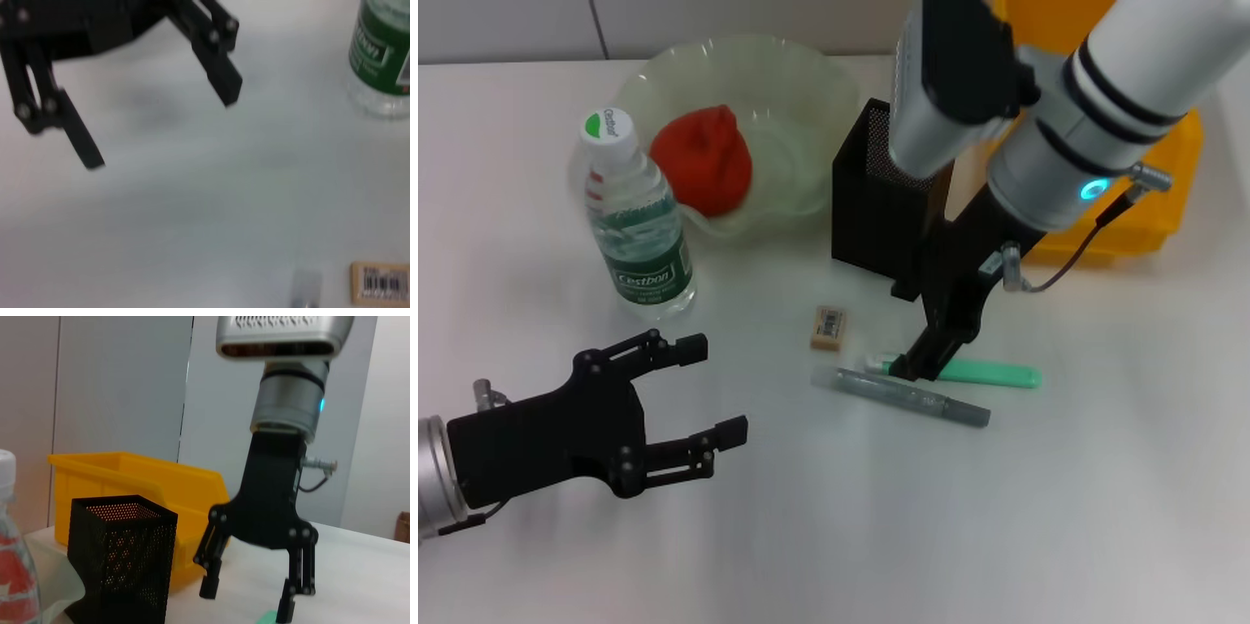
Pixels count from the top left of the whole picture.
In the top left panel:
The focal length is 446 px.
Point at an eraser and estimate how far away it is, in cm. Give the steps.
Pixel: (381, 284)
Opposite edges: (382, 307), (384, 262)
Apparent span = √((384 - 382)² + (307 - 262)²) = 45 px
Physical span ≈ 2.2 cm
Depth = focal length · physical span / apparent span = 446 · 2.2 / 45 = 21.8 cm
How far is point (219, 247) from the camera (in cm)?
25.2
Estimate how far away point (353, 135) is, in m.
0.279
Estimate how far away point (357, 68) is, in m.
0.259
